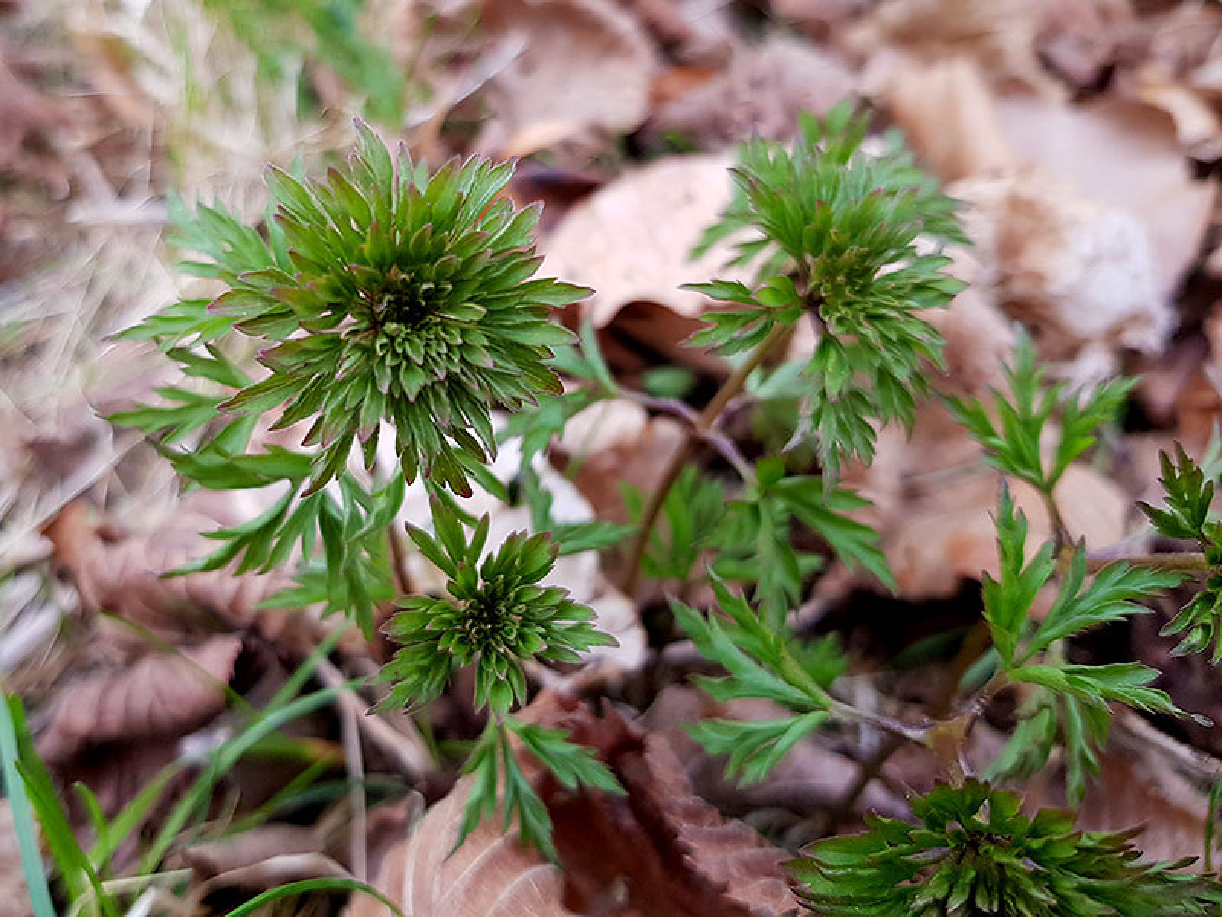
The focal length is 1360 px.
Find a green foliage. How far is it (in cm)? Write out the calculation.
Location: (837, 271)
Edge pixels: (810, 118), (868, 457)
Span in the image = √((868 - 810)² + (457 - 118)²) = 344 px
Physical span ≈ 4.2 cm
Depth = focal length × physical span / span in the image = 1360 × 4.2 / 344 = 16.6 cm
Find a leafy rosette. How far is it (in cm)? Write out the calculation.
Location: (396, 311)
Edge pixels: (222, 252), (558, 381)
Span in the image = √((558 - 222)² + (381 - 252)²) = 360 px
Physical span ≈ 3.9 cm
Depth = focal length × physical span / span in the image = 1360 × 3.9 / 360 = 14.7 cm
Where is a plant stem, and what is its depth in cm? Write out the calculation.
Location: (688, 450)
Edge pixels: (620, 587), (776, 324)
Span in the image = √((776 - 620)² + (587 - 324)²) = 306 px
Physical span ≈ 4.3 cm
Depth = focal length × physical span / span in the image = 1360 × 4.3 / 306 = 19.1 cm
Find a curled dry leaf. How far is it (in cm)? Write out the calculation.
Location: (964, 506)
Edge pixels: (848, 482), (1126, 518)
Span in the image = √((1126 - 848)² + (518 - 482)²) = 280 px
Physical span ≈ 4.8 cm
Depth = focal length × physical span / span in the image = 1360 × 4.8 / 280 = 23.3 cm
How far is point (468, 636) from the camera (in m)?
0.161
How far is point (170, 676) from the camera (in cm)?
20.8
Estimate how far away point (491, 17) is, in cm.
31.0
